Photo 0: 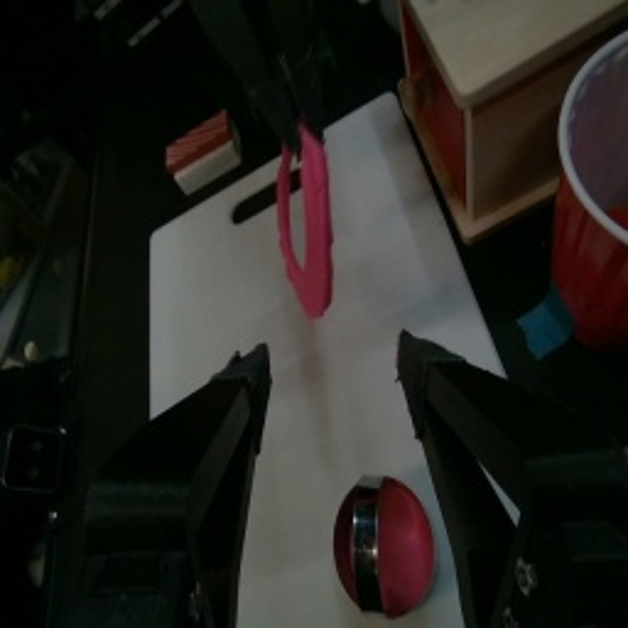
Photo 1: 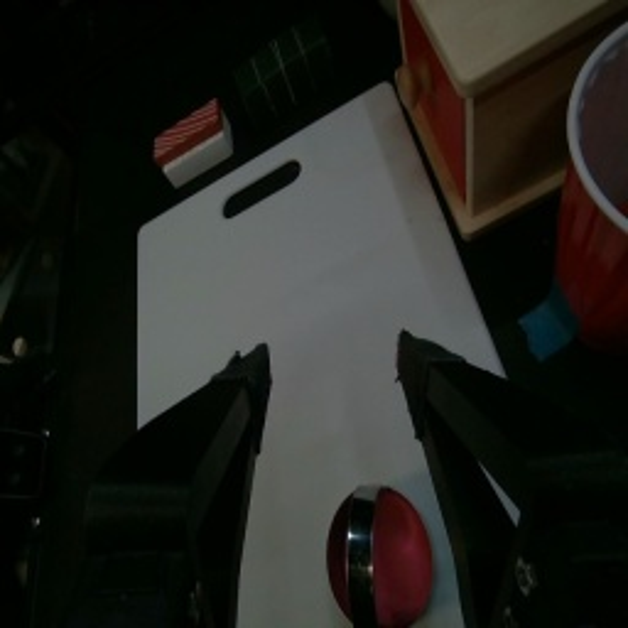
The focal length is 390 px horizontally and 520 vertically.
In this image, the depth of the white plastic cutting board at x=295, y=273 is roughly 31.5 cm.
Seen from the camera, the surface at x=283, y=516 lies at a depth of 24.9 cm.
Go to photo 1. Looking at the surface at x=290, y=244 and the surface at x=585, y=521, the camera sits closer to the surface at x=585, y=521.
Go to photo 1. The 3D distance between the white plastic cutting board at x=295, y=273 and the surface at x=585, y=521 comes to 25.9 cm.
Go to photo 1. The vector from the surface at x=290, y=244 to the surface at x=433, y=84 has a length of 14.1 cm.
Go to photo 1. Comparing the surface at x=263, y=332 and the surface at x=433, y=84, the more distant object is the surface at x=263, y=332.
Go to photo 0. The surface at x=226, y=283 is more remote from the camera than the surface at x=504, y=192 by 9.4 cm.
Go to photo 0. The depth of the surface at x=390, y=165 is 33.3 cm.
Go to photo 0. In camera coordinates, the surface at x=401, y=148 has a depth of 33.7 cm.
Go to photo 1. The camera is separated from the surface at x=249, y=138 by 39.9 cm.
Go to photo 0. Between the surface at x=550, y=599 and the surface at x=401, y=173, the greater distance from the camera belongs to the surface at x=401, y=173.
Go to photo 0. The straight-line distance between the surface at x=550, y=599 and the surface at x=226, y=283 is 32.0 cm.
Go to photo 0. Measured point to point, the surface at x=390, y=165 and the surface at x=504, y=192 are 10.1 cm apart.
